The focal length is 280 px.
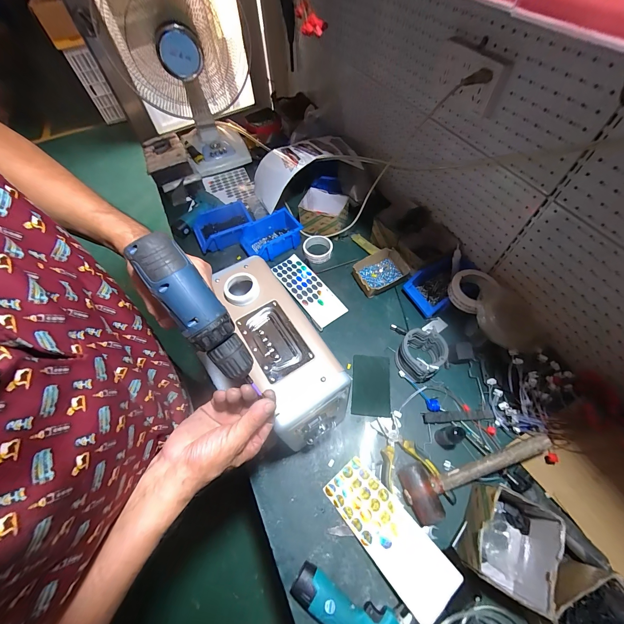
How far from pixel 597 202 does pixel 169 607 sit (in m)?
1.72

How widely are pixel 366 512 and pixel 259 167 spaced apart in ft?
3.93

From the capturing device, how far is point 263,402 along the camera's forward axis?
335 millimetres

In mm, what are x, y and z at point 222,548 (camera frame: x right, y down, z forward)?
(-344, 913, 1082)

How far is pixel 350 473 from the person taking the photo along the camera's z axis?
22.87 inches

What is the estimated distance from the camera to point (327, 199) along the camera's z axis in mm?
922

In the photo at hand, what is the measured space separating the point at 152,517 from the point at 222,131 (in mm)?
1313

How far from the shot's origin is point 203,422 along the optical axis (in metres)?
0.34

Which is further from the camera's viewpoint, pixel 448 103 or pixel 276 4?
pixel 276 4

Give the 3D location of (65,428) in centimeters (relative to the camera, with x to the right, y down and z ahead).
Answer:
(-17.9, 8.4, 20.3)

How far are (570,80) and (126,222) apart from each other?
2.295ft

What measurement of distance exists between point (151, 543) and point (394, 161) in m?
1.03

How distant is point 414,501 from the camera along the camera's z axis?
20.65 inches

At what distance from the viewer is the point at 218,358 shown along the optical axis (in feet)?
1.02

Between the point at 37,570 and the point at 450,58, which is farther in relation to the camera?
the point at 450,58

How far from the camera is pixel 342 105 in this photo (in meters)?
1.08

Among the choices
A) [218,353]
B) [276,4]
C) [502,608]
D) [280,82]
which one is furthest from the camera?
[280,82]

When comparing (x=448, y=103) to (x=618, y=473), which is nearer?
(x=618, y=473)

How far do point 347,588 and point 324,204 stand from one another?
3.146ft

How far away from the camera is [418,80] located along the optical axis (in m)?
0.70

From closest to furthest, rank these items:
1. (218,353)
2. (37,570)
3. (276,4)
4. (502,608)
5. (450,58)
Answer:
(37,570)
(218,353)
(502,608)
(450,58)
(276,4)

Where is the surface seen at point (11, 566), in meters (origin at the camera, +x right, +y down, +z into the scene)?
(-0.173, 0.146, 0.161)

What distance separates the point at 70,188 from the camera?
0.34 meters
